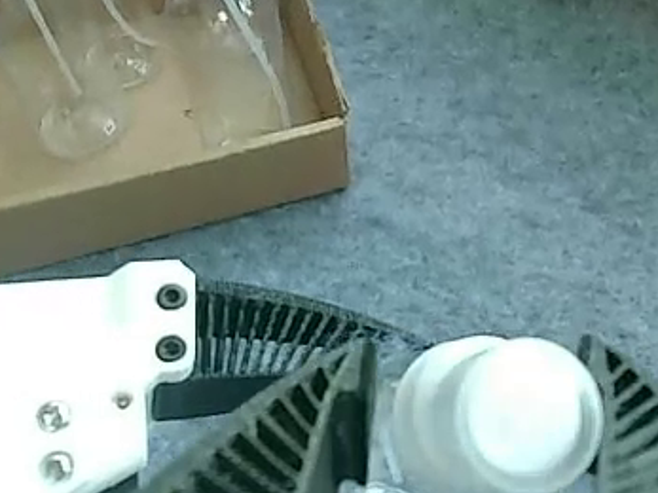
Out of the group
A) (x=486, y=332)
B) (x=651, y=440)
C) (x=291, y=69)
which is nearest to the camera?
(x=651, y=440)

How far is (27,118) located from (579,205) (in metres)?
0.25

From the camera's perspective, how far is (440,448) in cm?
11.4

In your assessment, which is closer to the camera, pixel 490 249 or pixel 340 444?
pixel 340 444

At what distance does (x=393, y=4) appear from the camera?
0.45 m

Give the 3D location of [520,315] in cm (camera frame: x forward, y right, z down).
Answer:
(32.8, 7.4, 2.7)

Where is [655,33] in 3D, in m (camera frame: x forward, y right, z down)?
(0.416, 0.166, -0.109)

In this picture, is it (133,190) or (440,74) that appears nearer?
(133,190)

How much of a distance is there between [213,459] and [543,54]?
356 millimetres

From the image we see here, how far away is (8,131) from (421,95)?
18.9 centimetres

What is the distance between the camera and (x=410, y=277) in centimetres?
34.3

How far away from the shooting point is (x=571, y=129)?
0.38m

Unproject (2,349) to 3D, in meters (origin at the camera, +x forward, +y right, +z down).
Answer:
(0.147, -0.052, 0.016)

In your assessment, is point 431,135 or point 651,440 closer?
point 651,440

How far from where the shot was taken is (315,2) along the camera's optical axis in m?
0.45

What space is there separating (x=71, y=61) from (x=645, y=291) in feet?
0.88

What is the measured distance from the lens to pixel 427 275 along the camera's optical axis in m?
0.34

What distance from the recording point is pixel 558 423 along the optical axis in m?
0.10

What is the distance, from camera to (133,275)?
0.540ft

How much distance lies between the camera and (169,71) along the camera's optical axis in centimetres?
42.6

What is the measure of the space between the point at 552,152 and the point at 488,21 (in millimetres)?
94

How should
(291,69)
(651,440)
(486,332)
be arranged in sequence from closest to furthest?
(651,440) < (486,332) < (291,69)

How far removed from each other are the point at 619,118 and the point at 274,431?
322 millimetres
